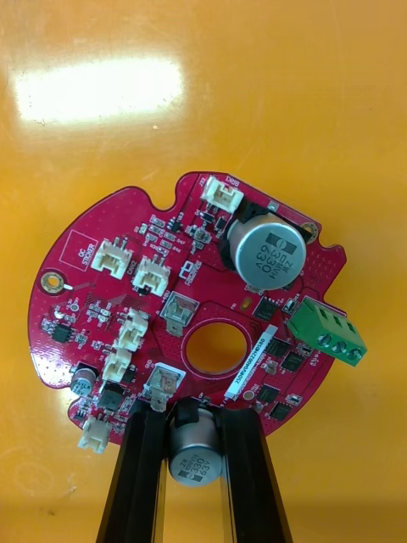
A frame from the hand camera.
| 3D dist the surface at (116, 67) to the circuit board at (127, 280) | 7cm |
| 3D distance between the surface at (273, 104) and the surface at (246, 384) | 9cm |
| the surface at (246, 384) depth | 11cm |
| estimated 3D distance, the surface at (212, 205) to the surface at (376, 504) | 15cm |
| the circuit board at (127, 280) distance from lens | 10cm |
